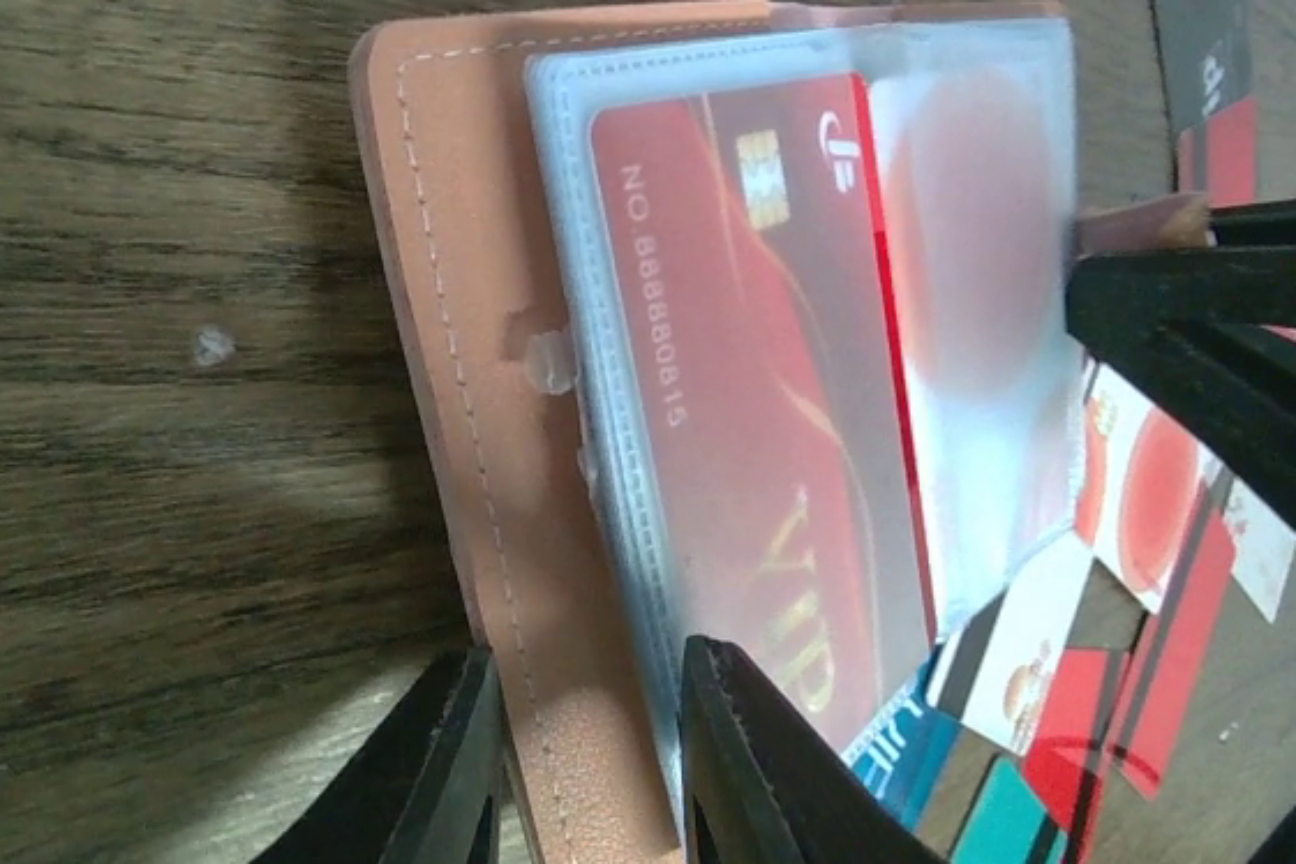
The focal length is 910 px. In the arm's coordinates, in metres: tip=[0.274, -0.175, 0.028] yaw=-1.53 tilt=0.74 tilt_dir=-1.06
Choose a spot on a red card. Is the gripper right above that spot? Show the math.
Red card: pixel (1165, 666)
Spot straight below the gripper: (560, 679)
Gap right in the picture ≈ 0.231 m
Gap up in the picture ≈ -0.074 m
Picture right, in the arm's axes = (cos(yaw), sin(yaw)) = (cos(-1.53), sin(-1.53)) = (0.041, -0.999)
Picture up, in the arm's axes = (-sin(yaw), cos(yaw)) = (0.999, 0.041)
Move = gap right * picture right + gap up * picture up = 0.231 * (0.041, -0.999) + (-0.074) * (0.999, 0.041) = (-0.064, -0.234) m
Goal = tip + move = (0.274, -0.175) + (-0.064, -0.234) = (0.210, -0.409) m
Length of the move = sqrt((-0.064)^2 + (-0.234)^2) = 0.243 m
Lined up (within 0.02 m)? 0.243 >= 0.02, so no
